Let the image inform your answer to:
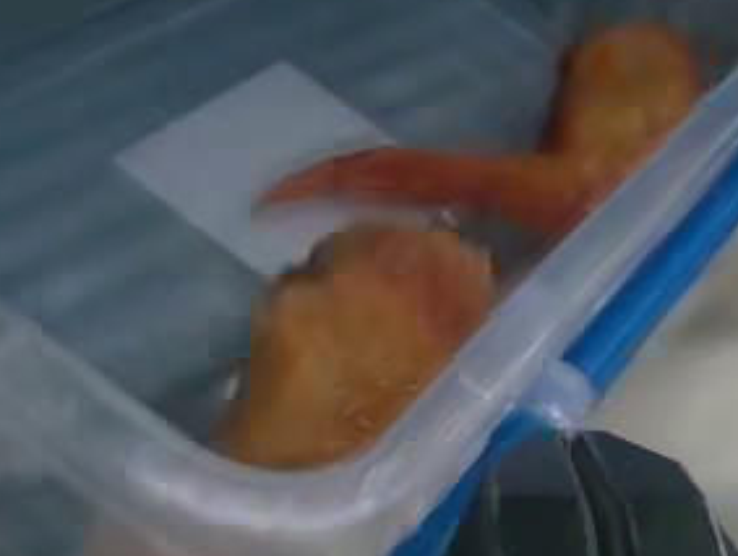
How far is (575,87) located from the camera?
216 mm

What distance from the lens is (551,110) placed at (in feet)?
0.723

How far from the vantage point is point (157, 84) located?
20.9 centimetres

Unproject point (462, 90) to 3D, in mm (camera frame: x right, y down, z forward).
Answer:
(20, -39, 223)

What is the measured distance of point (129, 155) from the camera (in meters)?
0.194

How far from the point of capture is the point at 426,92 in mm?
220

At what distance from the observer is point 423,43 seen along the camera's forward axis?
0.232 meters

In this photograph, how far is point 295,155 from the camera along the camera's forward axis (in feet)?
0.656

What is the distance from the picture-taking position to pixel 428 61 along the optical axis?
228 mm

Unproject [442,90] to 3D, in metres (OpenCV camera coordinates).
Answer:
(0.016, -0.039, 0.221)

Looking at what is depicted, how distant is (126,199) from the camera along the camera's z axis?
0.187 metres
